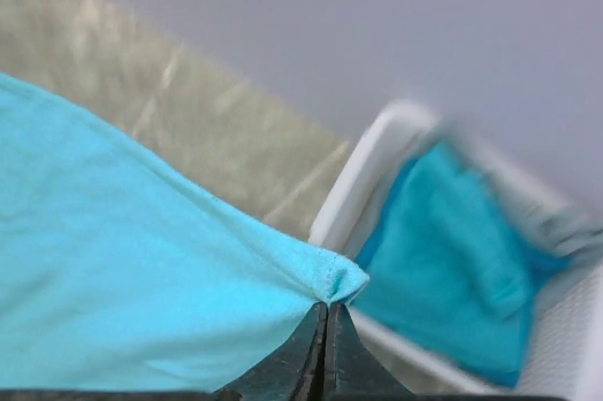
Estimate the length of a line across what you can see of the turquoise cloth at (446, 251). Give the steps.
True size: about 20.0 cm
Endpoints: (380, 218), (534, 295)
Apparent size = sqrt((534 - 380)^2 + (295 - 218)^2) = 172 px
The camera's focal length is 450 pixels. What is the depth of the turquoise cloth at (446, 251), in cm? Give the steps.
Depth = focal length * true size / apparent size = 450 * 20.0 / 172 = 52.3 cm
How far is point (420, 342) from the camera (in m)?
0.507
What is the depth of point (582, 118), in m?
0.447
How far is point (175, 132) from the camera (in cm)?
53.1
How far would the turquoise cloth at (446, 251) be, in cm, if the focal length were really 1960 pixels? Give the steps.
Depth = focal length * true size / apparent size = 1960 * 20.0 / 172 = 227.9 cm
